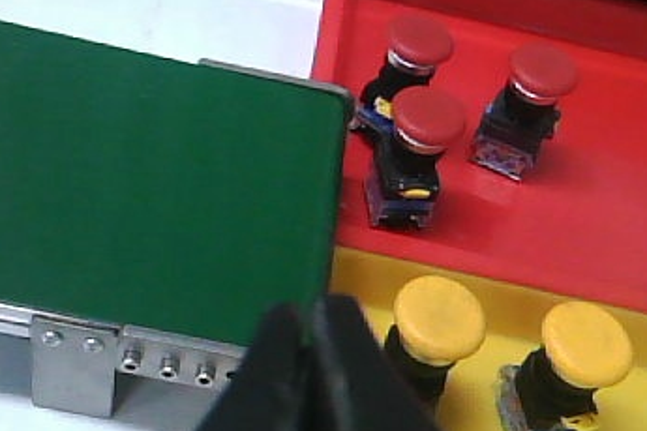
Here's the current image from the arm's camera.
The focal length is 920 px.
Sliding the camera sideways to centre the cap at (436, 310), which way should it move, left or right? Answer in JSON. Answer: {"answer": "right"}
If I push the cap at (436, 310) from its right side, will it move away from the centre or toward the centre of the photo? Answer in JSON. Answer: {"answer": "toward the centre"}
